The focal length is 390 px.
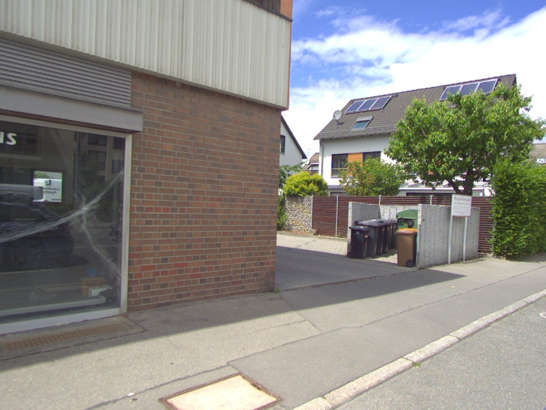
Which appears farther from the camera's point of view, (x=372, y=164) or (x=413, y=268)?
(x=372, y=164)

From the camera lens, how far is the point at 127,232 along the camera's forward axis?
4850 millimetres

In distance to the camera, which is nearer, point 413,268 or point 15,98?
point 15,98

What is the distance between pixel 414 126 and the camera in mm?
15375

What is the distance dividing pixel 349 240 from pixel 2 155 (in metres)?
11.8

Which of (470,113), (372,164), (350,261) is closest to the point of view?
(350,261)

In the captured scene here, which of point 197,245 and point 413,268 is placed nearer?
point 197,245

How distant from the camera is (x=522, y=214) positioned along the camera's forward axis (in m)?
12.4

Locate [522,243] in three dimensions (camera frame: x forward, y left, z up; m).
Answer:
(12.54, -7.73, -1.16)

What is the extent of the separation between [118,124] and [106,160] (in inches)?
20.4

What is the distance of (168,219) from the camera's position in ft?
17.1

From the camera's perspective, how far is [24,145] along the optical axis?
13.1m

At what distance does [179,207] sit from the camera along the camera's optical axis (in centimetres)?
532

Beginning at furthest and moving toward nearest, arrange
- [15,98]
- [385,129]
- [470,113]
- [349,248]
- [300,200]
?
[385,129]
[300,200]
[470,113]
[349,248]
[15,98]

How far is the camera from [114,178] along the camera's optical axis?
15.3ft

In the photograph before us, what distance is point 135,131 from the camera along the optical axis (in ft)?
15.8

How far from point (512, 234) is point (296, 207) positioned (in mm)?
9607

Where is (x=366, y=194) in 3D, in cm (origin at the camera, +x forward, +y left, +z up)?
(1891, -445, 50)

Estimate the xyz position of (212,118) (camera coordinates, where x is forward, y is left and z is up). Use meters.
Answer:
(5.69, 0.89, 1.22)

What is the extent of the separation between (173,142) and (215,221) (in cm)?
127

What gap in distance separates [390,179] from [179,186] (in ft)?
60.2

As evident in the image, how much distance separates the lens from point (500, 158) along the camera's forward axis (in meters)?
12.8

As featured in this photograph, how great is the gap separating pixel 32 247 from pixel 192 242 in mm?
7204
